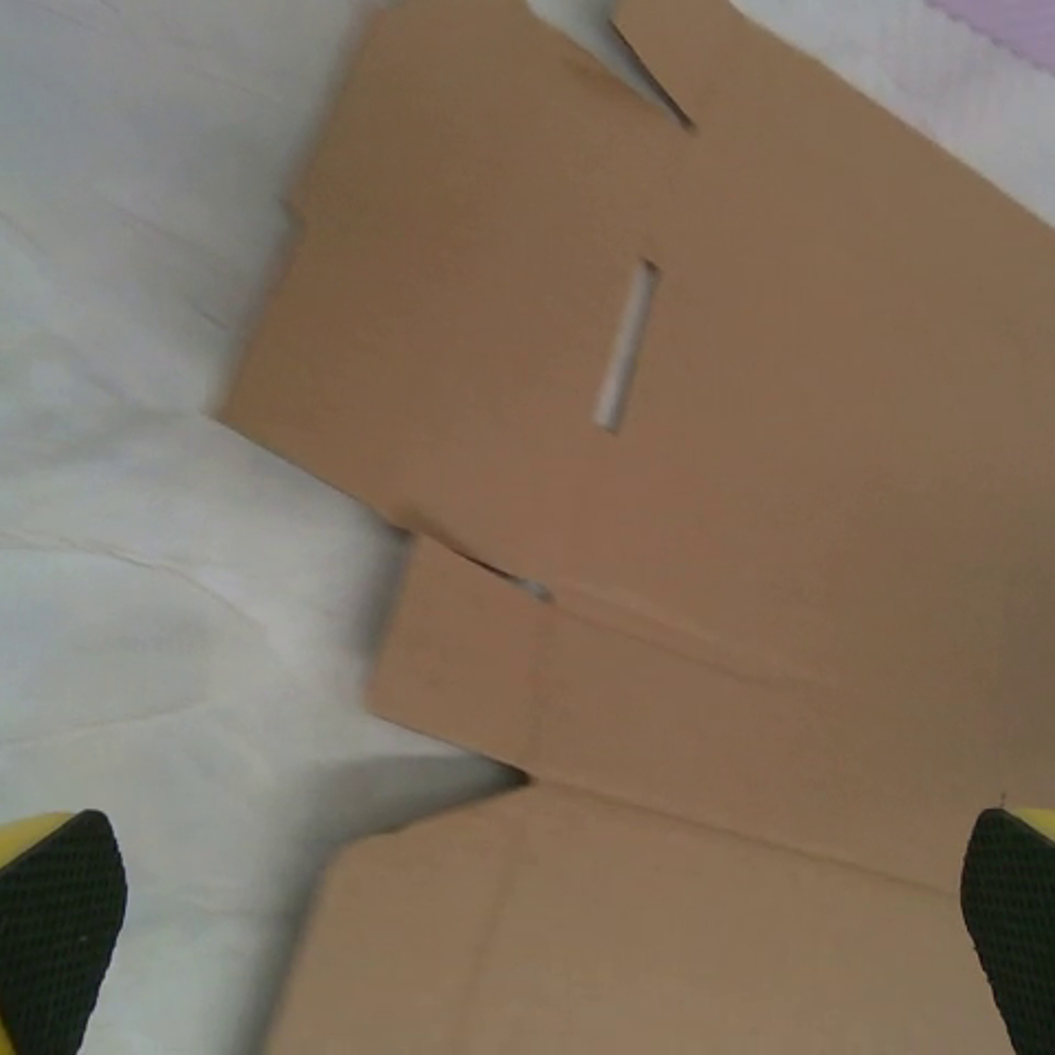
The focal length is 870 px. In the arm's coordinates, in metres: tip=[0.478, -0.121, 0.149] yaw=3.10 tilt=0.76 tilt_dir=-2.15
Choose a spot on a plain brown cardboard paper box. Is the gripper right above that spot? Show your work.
Plain brown cardboard paper box: pixel (860, 570)
Where the gripper would land: (301, 766)
Gap right in the picture ≈ 0.180 m
Gap up in the picture ≈ 0.056 m
Picture right, in the arm's axes = (cos(yaw), sin(yaw)) = (cos(3.10), sin(3.10)) = (-0.999, 0.042)
Picture up, in the arm's axes = (-sin(yaw), cos(yaw)) = (-0.042, -0.999)
Move = gap right · picture right + gap up · picture up = 0.180 · (-0.999, 0.042) + 0.056 · (-0.042, -0.999) = (-0.182, -0.048) m
Goal = tip + move = (0.478, -0.121) + (-0.182, -0.048) = (0.296, -0.169) m
Distance to move = √((-0.182)² + (-0.048)²) = 0.188 m
Lined up (within 0.02 m)? 0.188 ≥ 0.02, so no
